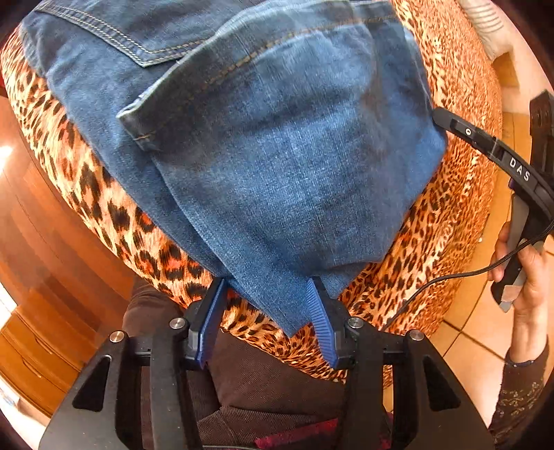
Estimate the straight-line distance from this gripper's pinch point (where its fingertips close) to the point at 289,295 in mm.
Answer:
19

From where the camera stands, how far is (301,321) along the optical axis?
12.5 centimetres

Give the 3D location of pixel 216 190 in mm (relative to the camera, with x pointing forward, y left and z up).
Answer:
(90, 23, 16)

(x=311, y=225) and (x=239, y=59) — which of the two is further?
(x=311, y=225)

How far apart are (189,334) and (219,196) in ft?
0.194

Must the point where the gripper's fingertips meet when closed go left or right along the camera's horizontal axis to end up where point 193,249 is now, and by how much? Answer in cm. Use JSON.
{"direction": "left", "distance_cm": 3.8}

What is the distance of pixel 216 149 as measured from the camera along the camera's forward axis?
0.083m

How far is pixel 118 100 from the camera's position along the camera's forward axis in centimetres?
6.8

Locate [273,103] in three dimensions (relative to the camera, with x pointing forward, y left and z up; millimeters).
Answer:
(76, -2, 50)

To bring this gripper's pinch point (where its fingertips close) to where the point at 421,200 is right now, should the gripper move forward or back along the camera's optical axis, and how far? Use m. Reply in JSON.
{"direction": "forward", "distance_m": 0.037}

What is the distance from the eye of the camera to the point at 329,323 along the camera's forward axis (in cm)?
7.9

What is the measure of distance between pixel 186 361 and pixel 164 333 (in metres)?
0.014

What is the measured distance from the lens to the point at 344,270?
123mm

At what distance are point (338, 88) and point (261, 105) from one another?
35mm

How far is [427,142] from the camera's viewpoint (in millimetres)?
133

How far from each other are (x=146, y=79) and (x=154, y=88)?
0.020 m

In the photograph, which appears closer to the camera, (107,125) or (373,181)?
(107,125)

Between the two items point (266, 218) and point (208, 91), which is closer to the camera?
point (208, 91)

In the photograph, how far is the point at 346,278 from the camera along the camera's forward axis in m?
0.127

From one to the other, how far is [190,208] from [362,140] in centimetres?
8.6

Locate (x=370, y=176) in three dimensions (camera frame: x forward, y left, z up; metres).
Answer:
(0.098, -0.052, 0.026)

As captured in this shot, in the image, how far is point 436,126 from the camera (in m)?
0.133

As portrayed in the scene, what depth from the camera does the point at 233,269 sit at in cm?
10.1

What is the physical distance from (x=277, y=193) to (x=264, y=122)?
0.031 metres

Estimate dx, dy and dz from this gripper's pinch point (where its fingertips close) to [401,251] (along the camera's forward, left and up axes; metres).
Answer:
(0.042, -0.126, 0.012)
